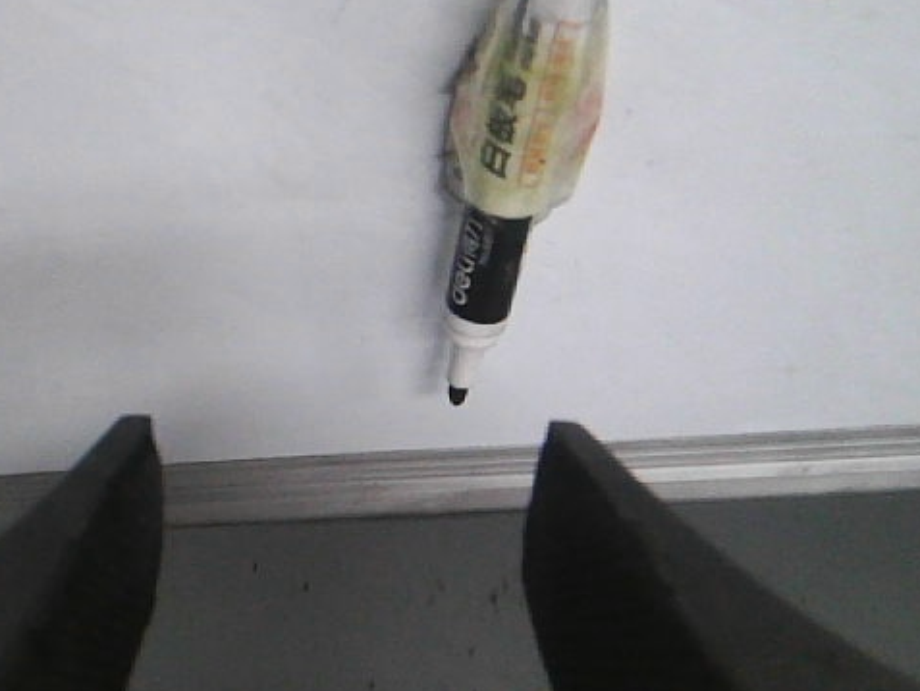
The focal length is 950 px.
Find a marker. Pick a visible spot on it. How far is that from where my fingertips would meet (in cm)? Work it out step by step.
Where the fingertips would meet: at (343, 486), depth ≈ 11.6 cm
Marker: at (527, 105), depth ≈ 17.2 cm
Forward = object depth − fingertip depth = 17.2 − 11.6 = 5.6 cm
Right of the fingertips ≈ 3.3 cm
Down from the fingertips ≈ -5.3 cm
Straight-line distance = √(forward² + right² + down²) = √(5.6² + 3.3² + (-5.3)²) = 8.4 cm
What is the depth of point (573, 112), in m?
0.176
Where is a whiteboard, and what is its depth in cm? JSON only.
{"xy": [89, 66], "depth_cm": 19.8}
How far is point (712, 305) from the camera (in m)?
0.222
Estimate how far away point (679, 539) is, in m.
0.087
